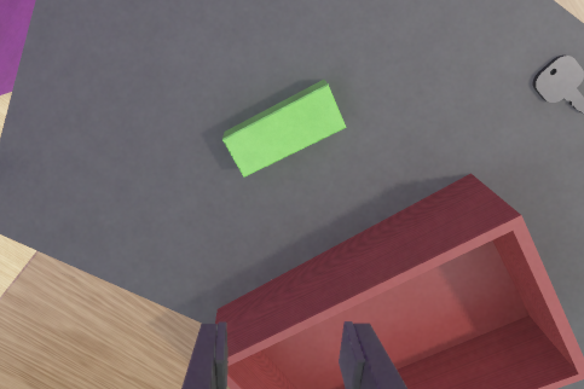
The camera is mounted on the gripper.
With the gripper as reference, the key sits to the right.
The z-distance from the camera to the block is 26.4 cm.
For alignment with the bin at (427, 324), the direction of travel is right.
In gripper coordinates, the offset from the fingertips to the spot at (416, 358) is 14.9 cm to the right, 20.8 cm down and 19.0 cm forward.
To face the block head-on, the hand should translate 1.4 cm to the right and 1.3 cm up.
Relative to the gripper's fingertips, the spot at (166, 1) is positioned 6.0 cm to the left, 8.6 cm up and 20.0 cm forward.
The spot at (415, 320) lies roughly 28.5 cm from the fingertips.
